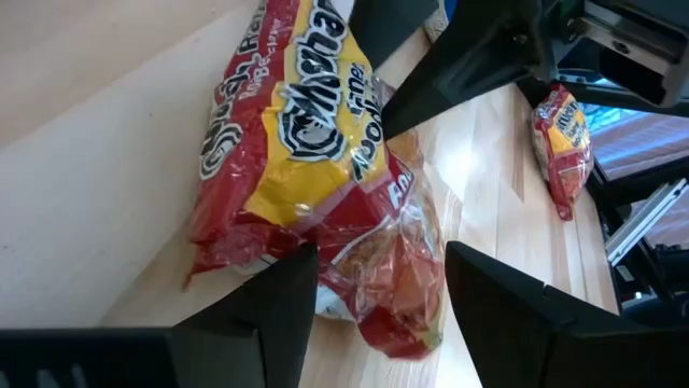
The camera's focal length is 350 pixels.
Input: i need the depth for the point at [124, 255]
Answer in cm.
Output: about 9 centimeters
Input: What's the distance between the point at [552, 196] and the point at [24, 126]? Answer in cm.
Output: about 45 centimeters
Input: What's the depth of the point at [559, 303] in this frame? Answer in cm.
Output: about 7 centimeters
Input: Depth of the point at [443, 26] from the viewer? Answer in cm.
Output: about 27 centimeters
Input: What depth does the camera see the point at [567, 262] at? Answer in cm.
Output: about 37 centimeters
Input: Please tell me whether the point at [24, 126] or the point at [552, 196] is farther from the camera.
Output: the point at [552, 196]
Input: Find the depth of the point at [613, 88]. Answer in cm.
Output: about 44 centimeters
